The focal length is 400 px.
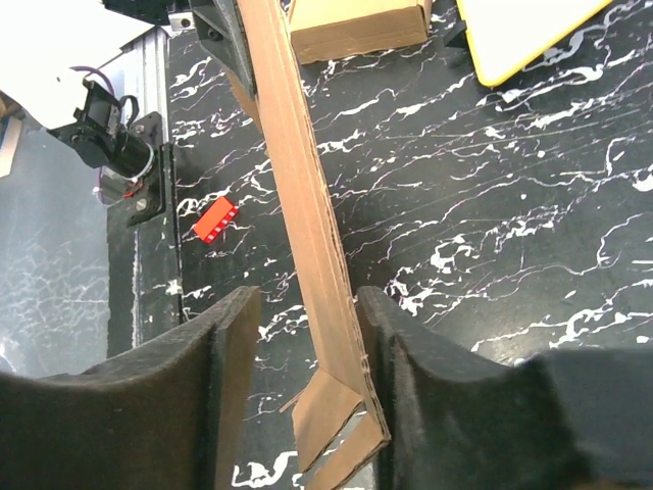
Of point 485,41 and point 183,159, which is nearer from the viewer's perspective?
point 485,41

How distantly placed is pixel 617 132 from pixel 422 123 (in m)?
0.189

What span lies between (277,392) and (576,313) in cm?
29.5

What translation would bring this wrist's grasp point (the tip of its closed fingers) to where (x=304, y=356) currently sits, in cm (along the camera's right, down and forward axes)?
(-1.6, 9.7, 27.3)

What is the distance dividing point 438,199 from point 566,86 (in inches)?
6.89

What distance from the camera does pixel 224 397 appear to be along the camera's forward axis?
104mm

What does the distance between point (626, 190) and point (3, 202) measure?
98.7 centimetres

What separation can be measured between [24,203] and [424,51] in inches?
29.21

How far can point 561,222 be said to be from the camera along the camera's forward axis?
0.369 metres

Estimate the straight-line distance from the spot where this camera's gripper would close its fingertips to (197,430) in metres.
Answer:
0.072

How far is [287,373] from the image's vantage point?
0.424 m

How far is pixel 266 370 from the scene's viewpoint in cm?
43.5

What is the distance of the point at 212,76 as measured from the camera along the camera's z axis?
25.25 inches

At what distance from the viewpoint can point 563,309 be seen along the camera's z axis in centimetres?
34.6

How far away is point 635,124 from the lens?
0.373 meters

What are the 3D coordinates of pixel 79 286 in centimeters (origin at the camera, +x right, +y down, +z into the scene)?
(-37.5, 5.7, 60.0)

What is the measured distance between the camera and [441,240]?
0.408 meters

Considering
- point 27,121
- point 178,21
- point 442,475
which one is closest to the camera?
point 442,475

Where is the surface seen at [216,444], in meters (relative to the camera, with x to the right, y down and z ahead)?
(-0.027, 0.047, 0.097)

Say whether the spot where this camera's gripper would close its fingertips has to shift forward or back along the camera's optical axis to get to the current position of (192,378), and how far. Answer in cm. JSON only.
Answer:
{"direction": "back", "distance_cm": 7.0}

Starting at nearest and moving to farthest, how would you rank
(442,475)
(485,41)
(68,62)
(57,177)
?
(442,475), (485,41), (57,177), (68,62)

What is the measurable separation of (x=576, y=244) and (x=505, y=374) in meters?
0.377

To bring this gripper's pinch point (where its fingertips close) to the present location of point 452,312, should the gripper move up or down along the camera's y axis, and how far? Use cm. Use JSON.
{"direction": "down", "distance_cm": 4.4}

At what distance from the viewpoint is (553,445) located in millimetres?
35

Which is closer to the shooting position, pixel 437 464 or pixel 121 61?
pixel 437 464

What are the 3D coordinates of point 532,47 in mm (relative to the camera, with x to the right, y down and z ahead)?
(195, -191, 378)

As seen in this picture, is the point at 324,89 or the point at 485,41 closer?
the point at 485,41
